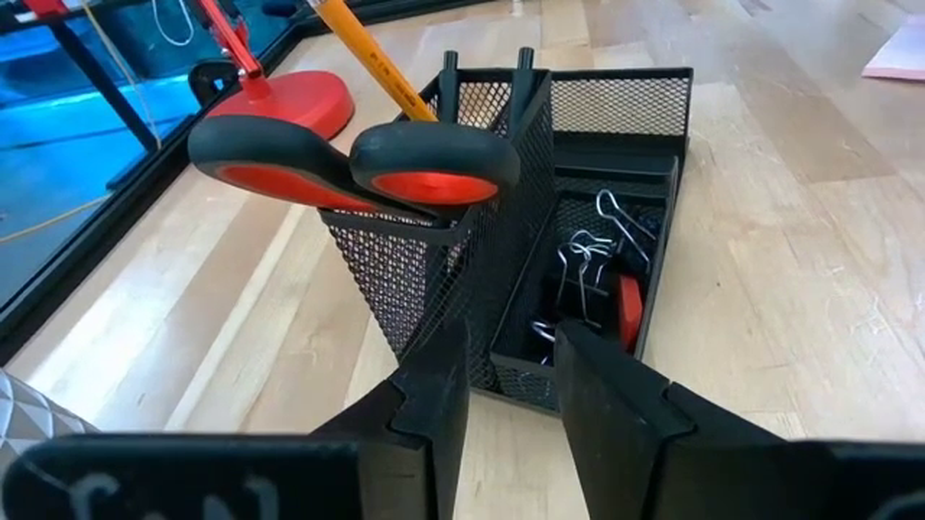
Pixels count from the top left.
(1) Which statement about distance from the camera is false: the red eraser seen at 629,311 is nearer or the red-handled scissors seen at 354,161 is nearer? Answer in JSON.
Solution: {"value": "the red eraser is nearer"}
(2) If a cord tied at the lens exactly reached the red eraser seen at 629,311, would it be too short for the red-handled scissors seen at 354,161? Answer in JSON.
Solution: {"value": "no"}
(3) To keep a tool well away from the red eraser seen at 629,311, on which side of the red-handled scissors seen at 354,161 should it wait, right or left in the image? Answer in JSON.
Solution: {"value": "left"}
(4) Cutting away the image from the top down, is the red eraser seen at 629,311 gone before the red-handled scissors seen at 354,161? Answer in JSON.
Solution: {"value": "no"}
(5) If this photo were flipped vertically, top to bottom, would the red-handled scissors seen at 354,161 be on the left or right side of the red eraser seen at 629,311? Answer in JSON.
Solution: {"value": "left"}
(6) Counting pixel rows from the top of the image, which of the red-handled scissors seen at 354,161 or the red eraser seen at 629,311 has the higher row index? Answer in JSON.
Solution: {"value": "the red eraser"}
